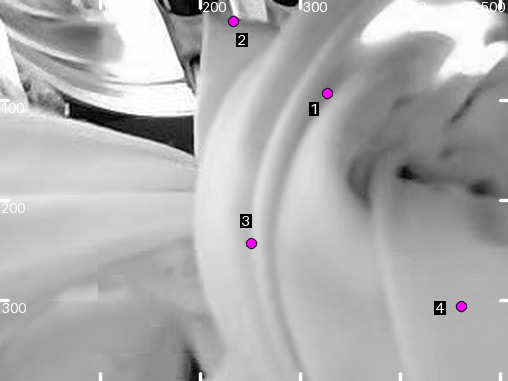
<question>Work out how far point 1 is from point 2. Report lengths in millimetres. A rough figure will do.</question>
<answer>31mm</answer>
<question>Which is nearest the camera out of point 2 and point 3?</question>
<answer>Looks like point 3.</answer>
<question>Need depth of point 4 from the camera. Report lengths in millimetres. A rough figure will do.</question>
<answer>Approximately 74mm.</answer>
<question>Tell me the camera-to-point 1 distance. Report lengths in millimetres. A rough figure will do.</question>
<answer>Roughly 85mm.</answer>
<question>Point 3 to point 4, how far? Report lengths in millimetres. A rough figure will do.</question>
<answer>Roughly 35mm in a straight line.</answer>
